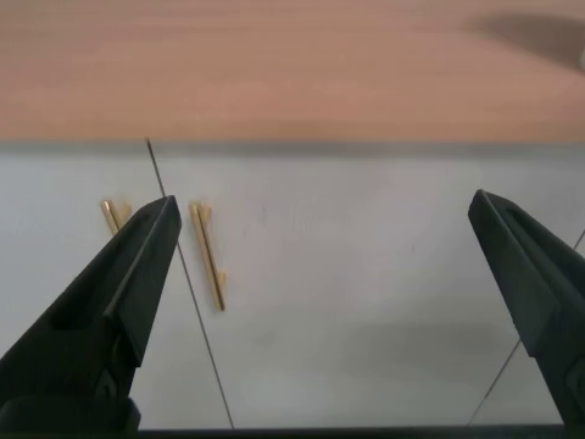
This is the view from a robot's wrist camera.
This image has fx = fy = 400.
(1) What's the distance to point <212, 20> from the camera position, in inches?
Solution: 21.2 in
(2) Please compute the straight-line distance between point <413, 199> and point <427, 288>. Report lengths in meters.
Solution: 0.131 m
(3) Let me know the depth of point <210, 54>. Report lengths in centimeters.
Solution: 41.2 cm
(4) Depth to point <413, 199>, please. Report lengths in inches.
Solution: 13.4 in
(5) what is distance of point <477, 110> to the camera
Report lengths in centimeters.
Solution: 28.9 cm
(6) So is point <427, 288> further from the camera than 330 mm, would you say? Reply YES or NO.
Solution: YES
